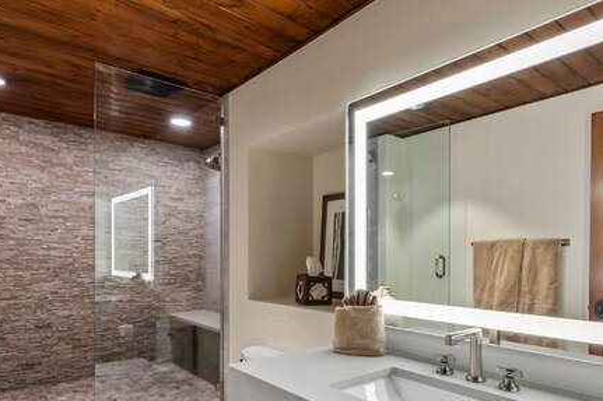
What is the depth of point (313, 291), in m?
2.201
